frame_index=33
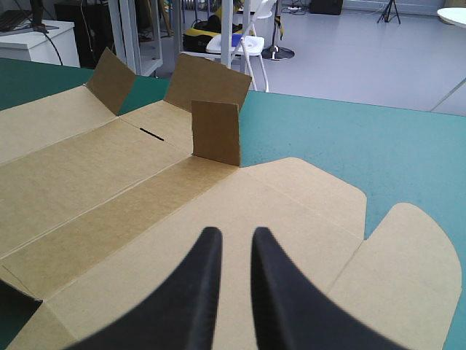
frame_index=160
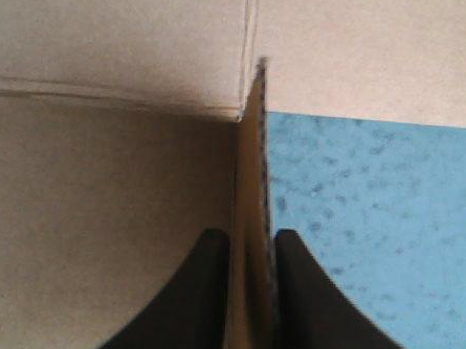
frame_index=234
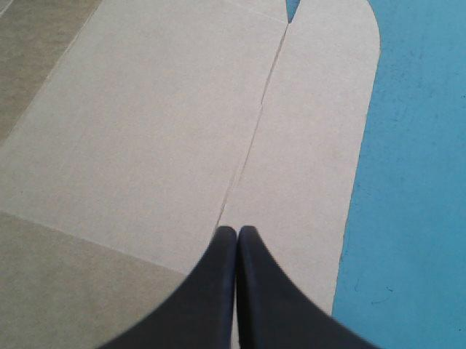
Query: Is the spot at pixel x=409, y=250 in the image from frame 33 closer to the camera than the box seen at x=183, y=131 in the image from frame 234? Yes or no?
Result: No
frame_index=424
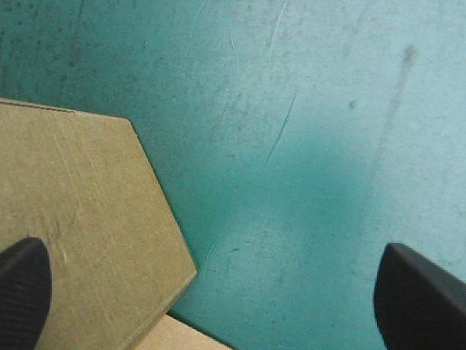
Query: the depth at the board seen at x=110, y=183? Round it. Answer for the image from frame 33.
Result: 19 inches
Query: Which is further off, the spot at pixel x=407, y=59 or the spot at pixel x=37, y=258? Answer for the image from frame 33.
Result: The spot at pixel x=407, y=59
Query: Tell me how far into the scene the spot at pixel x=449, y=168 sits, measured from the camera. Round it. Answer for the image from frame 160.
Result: 8 inches
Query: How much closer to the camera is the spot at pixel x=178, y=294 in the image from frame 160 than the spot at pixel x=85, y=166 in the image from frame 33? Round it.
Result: 16 inches
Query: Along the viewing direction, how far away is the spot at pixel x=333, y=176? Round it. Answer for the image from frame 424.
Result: 10 inches
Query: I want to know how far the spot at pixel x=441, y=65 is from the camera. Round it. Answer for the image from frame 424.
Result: 9 inches
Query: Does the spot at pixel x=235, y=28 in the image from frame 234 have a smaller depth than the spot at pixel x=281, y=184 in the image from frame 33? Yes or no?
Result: Yes
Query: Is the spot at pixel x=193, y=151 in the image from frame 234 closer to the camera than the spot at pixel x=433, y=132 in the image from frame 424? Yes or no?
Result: No
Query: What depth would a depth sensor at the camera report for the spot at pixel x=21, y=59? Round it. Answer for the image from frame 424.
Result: 11 inches
